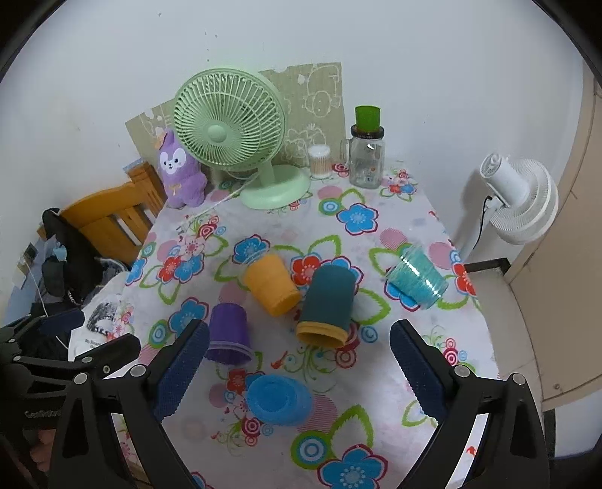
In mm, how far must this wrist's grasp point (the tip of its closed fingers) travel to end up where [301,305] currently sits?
227

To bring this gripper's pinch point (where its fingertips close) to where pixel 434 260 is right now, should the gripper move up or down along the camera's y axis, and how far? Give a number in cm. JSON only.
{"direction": "up", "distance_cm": 3.2}

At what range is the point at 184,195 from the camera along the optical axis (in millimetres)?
543

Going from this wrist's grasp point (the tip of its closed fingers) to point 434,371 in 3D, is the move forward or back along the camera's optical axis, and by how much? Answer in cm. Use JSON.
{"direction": "back", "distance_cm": 6.0}

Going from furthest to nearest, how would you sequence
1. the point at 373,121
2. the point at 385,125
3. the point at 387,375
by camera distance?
the point at 385,125
the point at 373,121
the point at 387,375

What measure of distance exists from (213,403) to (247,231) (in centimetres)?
33.6

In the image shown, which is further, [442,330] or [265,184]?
[265,184]

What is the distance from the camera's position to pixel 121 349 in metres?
0.106

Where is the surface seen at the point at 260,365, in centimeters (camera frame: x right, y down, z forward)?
(-5.4, 15.3, 30.0)

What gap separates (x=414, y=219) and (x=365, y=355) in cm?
29.7

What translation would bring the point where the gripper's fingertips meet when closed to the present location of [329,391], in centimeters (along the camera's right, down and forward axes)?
(3.8, 13.8, 13.6)

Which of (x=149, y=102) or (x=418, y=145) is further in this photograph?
(x=418, y=145)

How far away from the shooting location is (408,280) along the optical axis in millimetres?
294

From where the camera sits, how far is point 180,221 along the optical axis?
1.787ft

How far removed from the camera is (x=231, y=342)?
257 millimetres

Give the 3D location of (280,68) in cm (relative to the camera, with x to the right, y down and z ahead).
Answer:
(-4.4, -43.5, 40.2)

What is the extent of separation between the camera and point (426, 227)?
0.412 meters

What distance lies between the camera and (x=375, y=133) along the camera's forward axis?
406 mm

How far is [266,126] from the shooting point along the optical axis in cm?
32.7

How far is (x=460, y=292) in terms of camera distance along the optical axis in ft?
1.033

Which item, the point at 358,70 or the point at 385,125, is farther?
the point at 385,125

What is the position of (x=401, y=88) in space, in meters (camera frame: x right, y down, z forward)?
(0.257, -0.424, 0.426)

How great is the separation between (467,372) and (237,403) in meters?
0.299

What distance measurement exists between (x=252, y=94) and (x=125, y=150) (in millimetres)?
524

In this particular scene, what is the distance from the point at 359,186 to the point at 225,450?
1.876 feet

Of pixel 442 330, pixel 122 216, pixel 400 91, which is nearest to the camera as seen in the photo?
pixel 442 330

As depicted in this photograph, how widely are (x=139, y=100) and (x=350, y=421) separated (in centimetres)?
81.9
